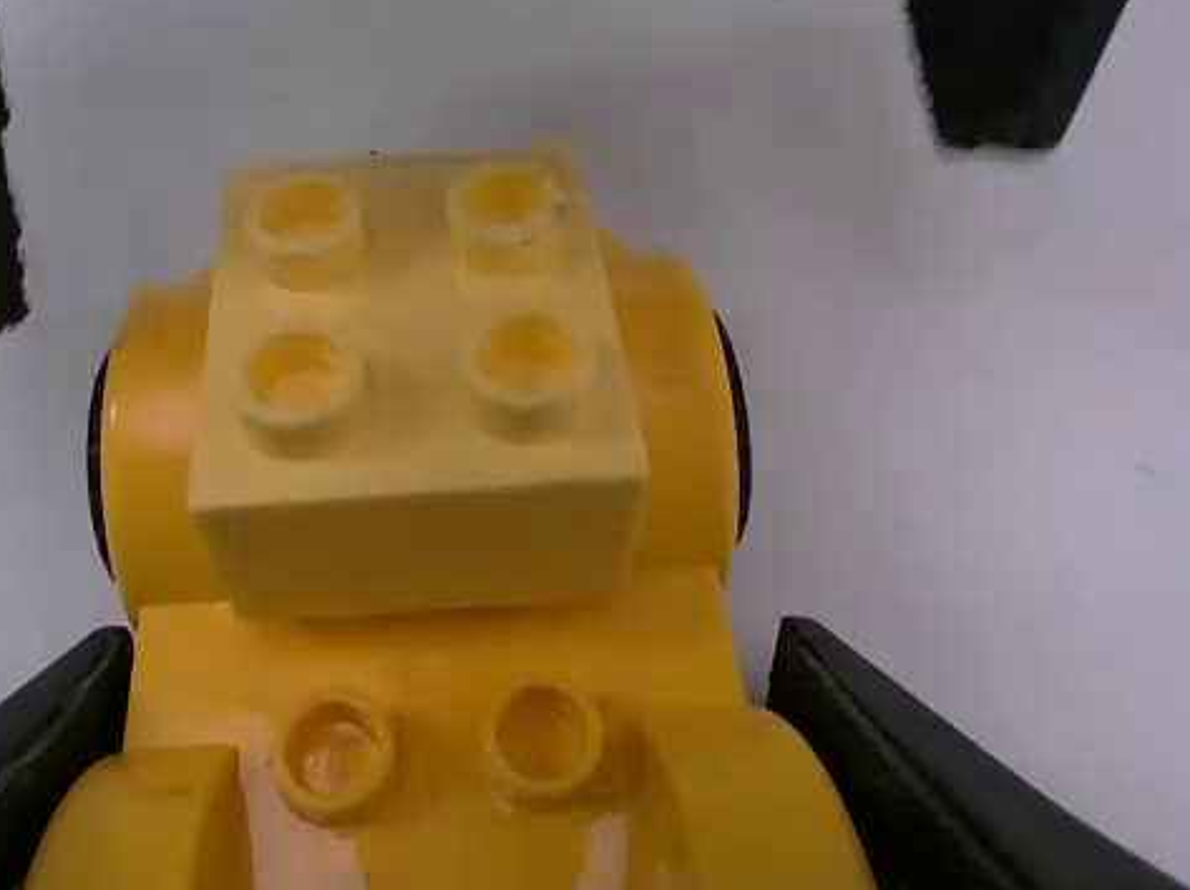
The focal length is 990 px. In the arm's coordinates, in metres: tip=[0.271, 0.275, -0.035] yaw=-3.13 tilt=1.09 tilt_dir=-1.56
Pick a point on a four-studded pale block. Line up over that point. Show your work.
Four-studded pale block: pixel (418, 388)
Going straight down, the gripper lands at: (460, 682)
Error right in the picture ≈ -0.003 m
Error up in the picture ≈ 0.013 m
Picture right, in the arm's axes = (cos(yaw), sin(yaw)) = (cos(-3.13), sin(-3.13)) = (-1.000, -0.012)
Picture up, in the arm's axes = (-sin(yaw), cos(yaw)) = (0.012, -1.000)
Move = error right × picture right + error up × picture up = -0.003 × (-1.000, -0.012) + 0.013 × (0.012, -1.000) = (0.003, -0.013) m
Goal = tip + move = (0.271, 0.275) + (0.003, -0.013) = (0.274, 0.262) m
Distance to move = √(0.003² + (-0.013)²) = 0.013 m
Lined up before the move (within 0.02 m)? 0.013 < 0.02, so yes
